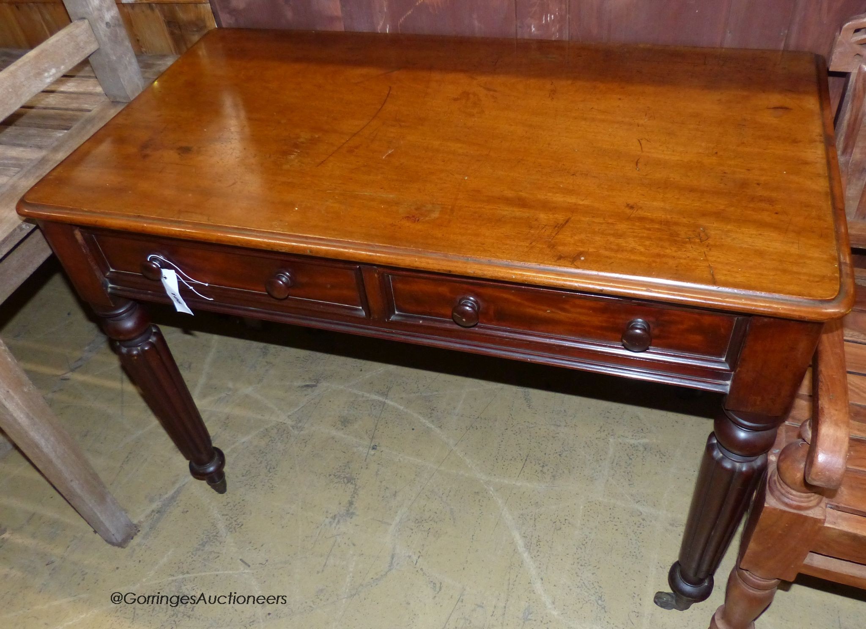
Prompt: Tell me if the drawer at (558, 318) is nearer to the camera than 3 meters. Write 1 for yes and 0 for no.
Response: 1

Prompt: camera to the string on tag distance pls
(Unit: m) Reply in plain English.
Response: Looking through the camera, the string on tag is about 1.56 meters away.

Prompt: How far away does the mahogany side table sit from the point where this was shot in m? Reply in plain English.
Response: By my estimate, the mahogany side table is 1.40 meters from the camera.

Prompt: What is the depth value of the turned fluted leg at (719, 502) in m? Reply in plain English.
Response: From where the picture was taken, the turned fluted leg at (719, 502) is about 1.51 meters away.

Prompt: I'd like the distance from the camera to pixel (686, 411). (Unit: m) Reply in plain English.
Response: From the lens, pixel (686, 411) is about 2.07 meters away.

